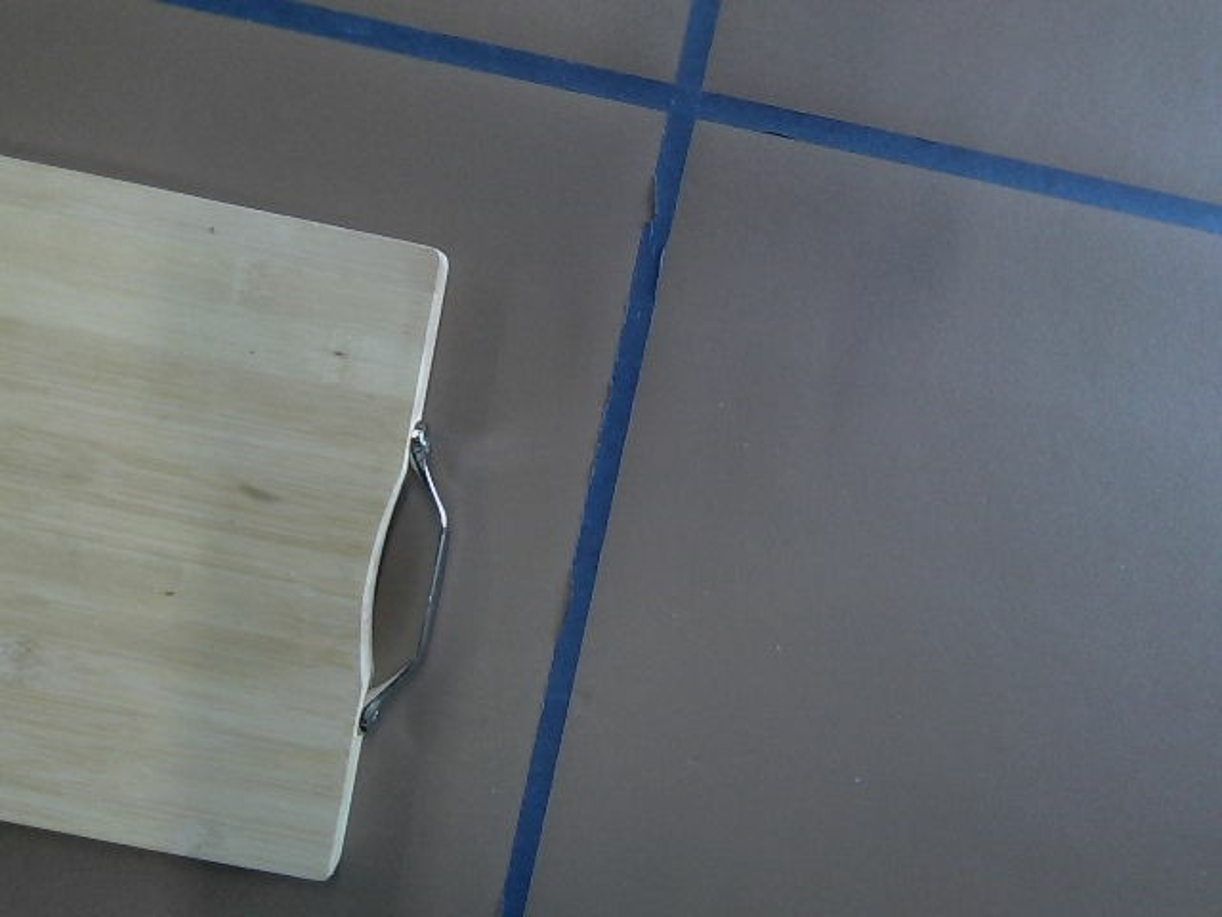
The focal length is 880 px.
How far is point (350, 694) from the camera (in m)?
0.33
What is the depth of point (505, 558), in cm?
33.8
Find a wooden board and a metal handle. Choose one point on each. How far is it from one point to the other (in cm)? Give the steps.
Wooden board: at (214, 363), depth: about 31.7 cm
Metal handle: at (417, 447), depth: about 32.9 cm
Gap in the image plane: about 7.6 cm
Depth gap = 32.9 - 31.7 = 1.2 cm
Straight-line distance = sqrt(gap in the image plane^2 + depth gap^2) = sqrt(7.6^2 + 1.2^2) = 7.7 cm
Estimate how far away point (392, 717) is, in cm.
34.2
